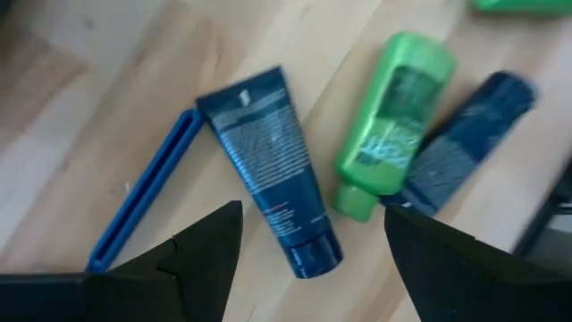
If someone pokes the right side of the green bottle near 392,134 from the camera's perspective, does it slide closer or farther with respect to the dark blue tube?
closer
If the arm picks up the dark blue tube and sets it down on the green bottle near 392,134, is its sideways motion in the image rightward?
yes
